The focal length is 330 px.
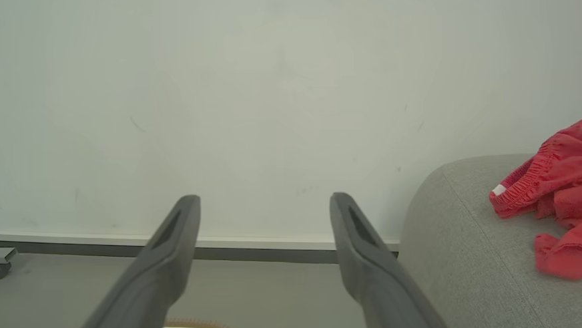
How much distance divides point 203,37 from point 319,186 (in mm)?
373

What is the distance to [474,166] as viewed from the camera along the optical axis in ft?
1.728

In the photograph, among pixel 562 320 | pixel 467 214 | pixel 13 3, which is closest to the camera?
pixel 562 320

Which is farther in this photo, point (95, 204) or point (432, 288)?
point (95, 204)

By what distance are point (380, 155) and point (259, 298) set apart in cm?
39.0

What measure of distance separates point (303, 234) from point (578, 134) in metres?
0.535

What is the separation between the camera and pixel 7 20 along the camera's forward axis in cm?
57.8

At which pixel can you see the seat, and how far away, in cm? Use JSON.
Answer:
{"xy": [516, 304], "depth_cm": 30.9}

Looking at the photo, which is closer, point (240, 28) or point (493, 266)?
point (493, 266)

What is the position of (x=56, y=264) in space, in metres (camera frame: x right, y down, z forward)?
(-0.587, 0.253, 0.778)

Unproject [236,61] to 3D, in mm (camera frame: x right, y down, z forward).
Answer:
(-100, -187, 601)

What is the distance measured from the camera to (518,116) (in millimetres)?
624

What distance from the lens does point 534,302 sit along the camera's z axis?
11.72 inches

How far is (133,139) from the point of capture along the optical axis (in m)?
0.673

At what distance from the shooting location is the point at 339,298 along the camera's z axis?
2.246 feet

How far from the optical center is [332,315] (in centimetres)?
64.9

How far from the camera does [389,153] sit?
0.669 meters

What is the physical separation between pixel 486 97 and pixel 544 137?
0.494ft
